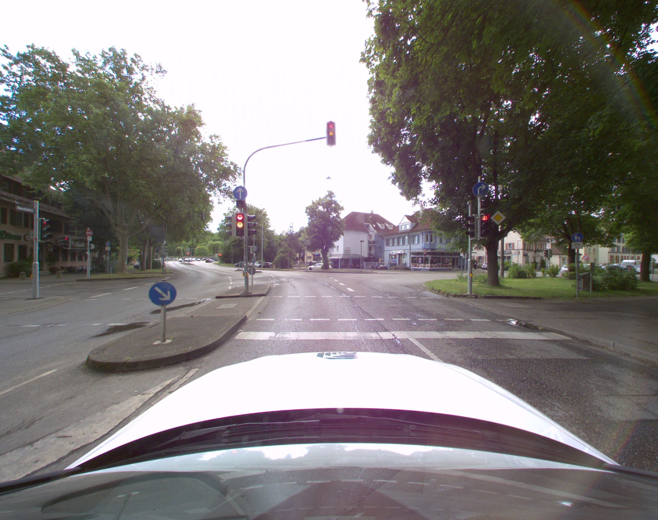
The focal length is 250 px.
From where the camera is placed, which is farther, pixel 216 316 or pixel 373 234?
pixel 373 234

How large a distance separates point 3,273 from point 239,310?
28.1m

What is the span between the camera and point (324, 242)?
1475 inches

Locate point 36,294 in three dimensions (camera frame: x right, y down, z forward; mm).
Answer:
(-15083, 1806, 12520)

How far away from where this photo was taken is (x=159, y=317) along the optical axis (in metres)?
6.97

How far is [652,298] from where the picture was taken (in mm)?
11156

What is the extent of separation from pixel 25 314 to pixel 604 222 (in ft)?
140

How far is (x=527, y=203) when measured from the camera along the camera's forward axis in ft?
39.3

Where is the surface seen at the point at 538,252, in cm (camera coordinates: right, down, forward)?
(4247, -136, 5113)

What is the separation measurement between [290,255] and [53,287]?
2734cm

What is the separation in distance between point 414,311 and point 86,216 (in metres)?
32.1

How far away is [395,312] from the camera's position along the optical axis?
6.94 metres

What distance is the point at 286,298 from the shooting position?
971 cm

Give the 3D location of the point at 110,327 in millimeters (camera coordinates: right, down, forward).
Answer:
(-5320, 1627, 5878)

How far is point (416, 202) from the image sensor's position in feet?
54.9

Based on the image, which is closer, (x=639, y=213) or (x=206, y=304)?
(x=206, y=304)

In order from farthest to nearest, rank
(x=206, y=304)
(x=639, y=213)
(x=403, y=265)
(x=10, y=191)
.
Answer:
(x=403, y=265) → (x=10, y=191) → (x=639, y=213) → (x=206, y=304)

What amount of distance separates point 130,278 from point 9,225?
1158cm

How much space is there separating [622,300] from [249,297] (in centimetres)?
1560

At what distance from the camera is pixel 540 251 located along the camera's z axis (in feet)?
167

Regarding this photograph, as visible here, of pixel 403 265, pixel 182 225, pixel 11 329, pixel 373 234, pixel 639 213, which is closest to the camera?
pixel 11 329

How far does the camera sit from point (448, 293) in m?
10.9

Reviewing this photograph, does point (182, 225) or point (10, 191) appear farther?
point (182, 225)
